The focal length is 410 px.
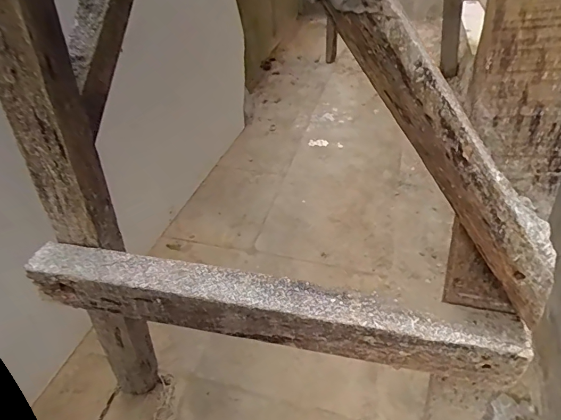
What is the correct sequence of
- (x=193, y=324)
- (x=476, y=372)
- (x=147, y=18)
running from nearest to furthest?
1. (x=476, y=372)
2. (x=193, y=324)
3. (x=147, y=18)

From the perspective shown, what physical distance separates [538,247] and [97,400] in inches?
26.53

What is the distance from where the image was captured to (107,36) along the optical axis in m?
0.438

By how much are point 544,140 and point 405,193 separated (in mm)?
804

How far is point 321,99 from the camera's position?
1.492 metres

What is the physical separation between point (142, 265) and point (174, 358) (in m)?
0.355

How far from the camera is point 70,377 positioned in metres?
0.701

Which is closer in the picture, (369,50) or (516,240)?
(369,50)

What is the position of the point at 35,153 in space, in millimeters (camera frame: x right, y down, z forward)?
(-236, -54, 394)

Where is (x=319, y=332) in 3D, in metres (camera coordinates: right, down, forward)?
(0.038, 0.118, 0.394)

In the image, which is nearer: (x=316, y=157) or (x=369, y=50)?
(x=369, y=50)

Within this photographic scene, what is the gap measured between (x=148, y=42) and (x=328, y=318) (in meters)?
0.567

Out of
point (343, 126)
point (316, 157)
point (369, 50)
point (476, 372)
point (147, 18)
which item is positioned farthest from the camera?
point (343, 126)

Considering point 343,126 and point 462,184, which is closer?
point 462,184

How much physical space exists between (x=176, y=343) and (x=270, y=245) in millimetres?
303

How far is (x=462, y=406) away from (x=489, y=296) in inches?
7.66

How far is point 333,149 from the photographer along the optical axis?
1.259 m

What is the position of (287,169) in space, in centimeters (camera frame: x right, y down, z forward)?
(2.1, -11.6, 117.0)

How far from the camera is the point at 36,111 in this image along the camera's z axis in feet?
1.187

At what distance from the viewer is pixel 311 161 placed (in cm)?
119.3

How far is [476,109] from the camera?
0.907 ft

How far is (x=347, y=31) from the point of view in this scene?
0.238 m

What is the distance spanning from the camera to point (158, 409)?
65.2 cm
